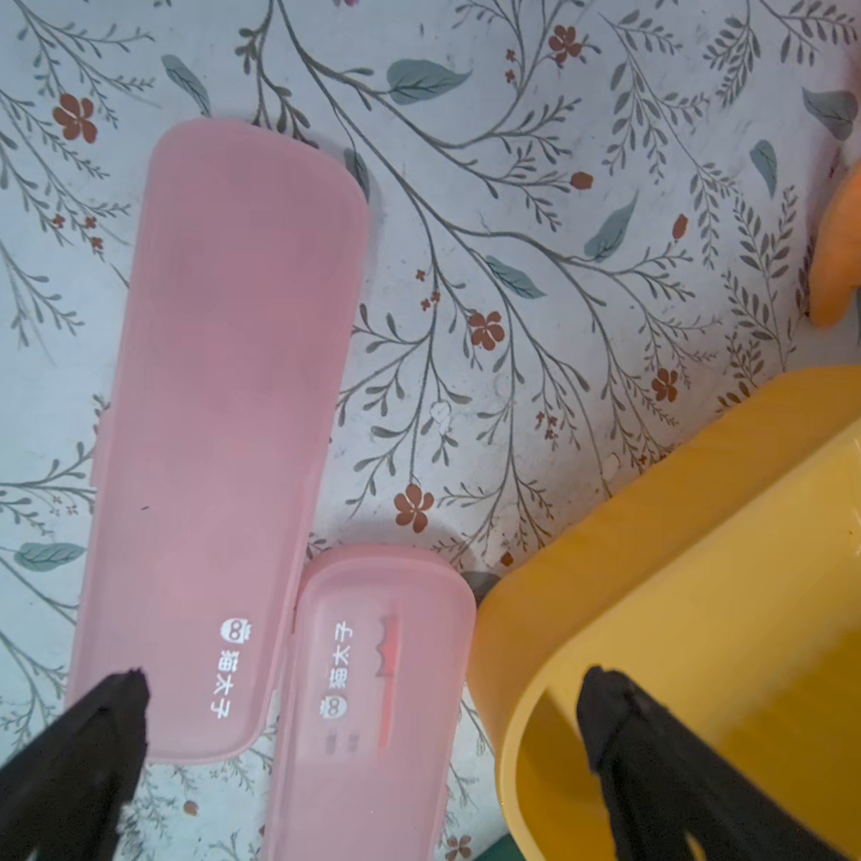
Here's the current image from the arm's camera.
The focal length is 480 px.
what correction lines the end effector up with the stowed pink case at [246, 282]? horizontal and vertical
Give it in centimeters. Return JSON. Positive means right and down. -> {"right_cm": -4.9, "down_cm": -5.2}
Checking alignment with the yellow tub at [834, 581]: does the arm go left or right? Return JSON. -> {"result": "right"}
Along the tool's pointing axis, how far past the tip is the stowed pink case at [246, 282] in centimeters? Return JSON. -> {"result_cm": 12.0}
